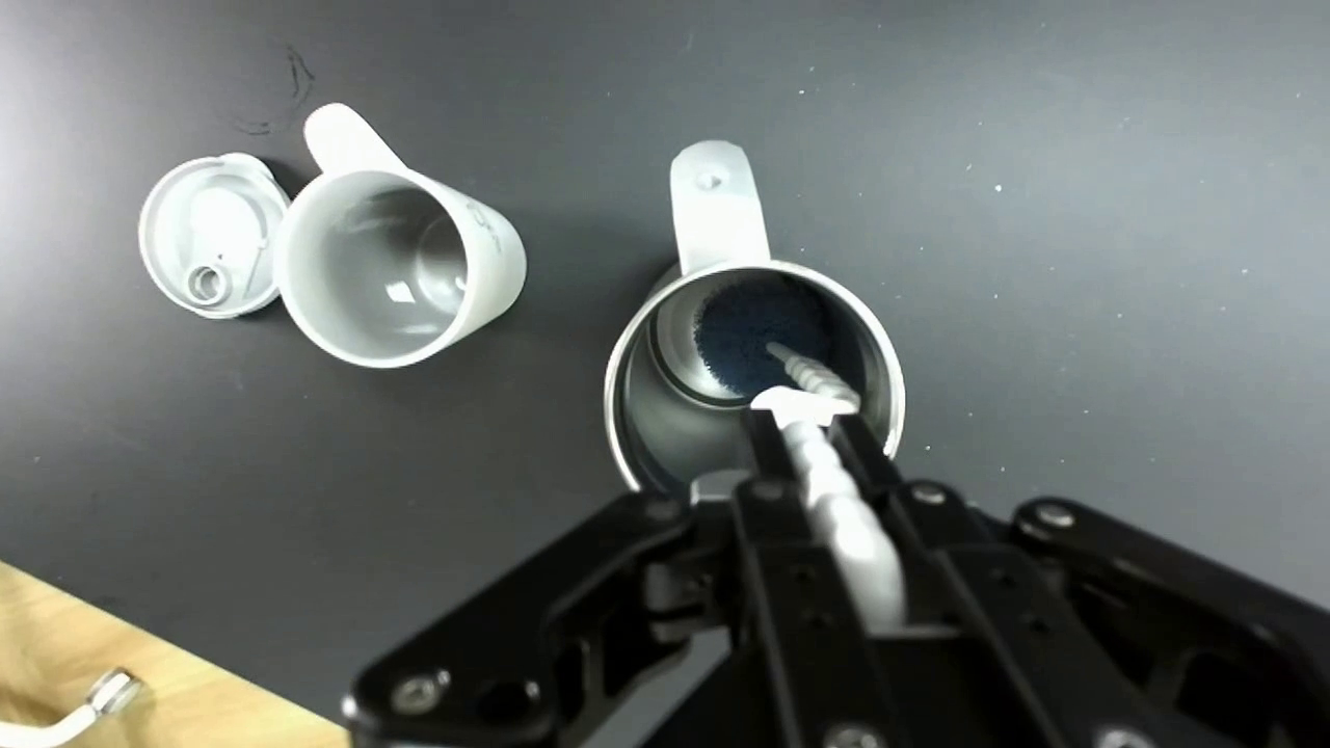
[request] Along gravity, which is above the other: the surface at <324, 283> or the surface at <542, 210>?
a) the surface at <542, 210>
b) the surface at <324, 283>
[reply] b
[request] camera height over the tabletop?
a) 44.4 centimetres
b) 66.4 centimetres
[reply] a
